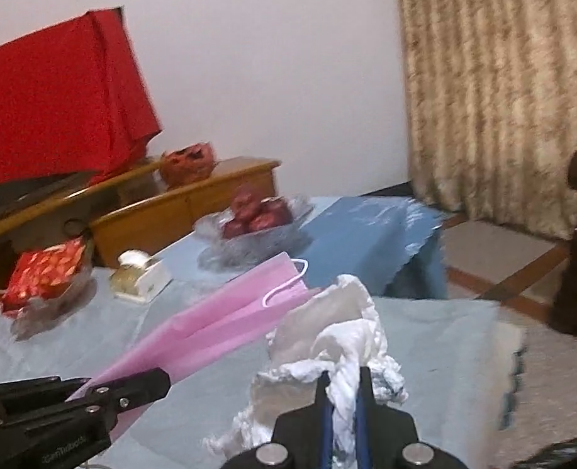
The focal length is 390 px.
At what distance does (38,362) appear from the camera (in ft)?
1.906

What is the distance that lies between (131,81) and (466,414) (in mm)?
1523

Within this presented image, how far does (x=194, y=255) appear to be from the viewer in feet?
3.051

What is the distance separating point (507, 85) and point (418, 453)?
2.226 meters

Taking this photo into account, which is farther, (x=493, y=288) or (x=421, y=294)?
(x=493, y=288)

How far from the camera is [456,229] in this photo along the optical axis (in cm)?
206.7

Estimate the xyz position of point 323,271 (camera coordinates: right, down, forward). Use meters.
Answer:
(0.066, 0.068, 0.721)

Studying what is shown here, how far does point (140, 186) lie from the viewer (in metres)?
1.567

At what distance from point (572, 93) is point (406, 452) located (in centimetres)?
207.9

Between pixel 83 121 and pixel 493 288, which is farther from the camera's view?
pixel 493 288

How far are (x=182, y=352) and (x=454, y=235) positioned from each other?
2.022 metres

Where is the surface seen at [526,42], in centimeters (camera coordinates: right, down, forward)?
(118.7, -107.2, 157.1)

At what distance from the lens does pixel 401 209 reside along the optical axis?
0.994 meters

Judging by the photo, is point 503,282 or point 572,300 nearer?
point 572,300

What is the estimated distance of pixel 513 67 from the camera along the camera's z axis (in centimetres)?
169.1

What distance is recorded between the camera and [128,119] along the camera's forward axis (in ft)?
4.404

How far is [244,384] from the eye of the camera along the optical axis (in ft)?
1.456

